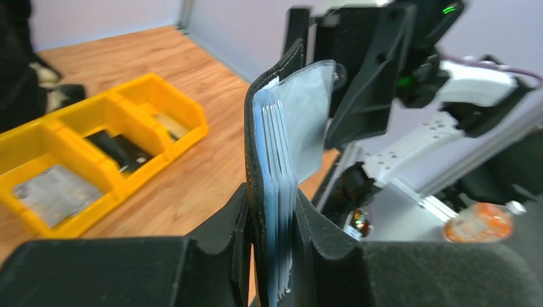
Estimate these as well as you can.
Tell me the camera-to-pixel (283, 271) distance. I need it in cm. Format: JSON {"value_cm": 12}
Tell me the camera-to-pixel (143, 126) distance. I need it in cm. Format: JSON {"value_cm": 53}
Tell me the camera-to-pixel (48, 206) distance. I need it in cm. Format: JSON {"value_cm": 43}
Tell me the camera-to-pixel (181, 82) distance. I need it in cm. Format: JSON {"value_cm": 76}
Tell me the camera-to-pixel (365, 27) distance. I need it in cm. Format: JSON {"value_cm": 23}
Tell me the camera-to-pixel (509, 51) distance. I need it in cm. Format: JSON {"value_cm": 63}
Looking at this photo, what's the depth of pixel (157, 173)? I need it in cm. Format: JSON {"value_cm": 53}
